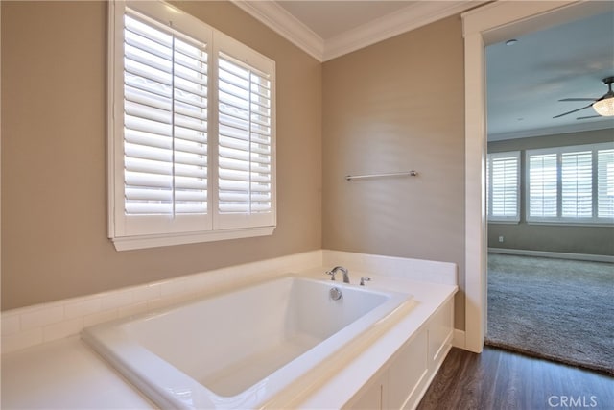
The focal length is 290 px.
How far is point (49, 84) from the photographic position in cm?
124

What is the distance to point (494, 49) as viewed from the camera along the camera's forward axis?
2955mm

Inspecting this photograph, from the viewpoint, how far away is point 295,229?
2.61 metres

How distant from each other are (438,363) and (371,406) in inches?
42.0

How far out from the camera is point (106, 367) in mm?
1082

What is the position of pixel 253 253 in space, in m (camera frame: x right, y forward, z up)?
(-0.41, 2.19, -0.37)

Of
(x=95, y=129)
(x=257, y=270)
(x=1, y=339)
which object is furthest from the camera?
(x=257, y=270)

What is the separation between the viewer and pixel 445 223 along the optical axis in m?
2.21

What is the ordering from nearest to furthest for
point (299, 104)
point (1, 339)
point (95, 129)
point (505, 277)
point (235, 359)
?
point (1, 339), point (95, 129), point (235, 359), point (299, 104), point (505, 277)

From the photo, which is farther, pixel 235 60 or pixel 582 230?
pixel 582 230

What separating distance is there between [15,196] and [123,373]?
0.84 meters

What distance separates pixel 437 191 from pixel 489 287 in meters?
2.34

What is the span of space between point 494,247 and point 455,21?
595 cm

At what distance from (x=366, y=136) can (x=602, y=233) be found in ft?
19.3

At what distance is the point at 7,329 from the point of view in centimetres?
114

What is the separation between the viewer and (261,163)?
219 cm

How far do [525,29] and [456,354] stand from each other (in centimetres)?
234

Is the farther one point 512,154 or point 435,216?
point 512,154

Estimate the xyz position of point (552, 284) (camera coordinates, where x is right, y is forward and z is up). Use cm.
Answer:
(331, 388, -108)

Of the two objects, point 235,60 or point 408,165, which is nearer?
point 235,60

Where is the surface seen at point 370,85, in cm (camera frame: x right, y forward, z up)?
(58, 260, 108)

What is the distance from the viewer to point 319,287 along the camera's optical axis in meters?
2.10

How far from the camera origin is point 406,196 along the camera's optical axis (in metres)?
2.40
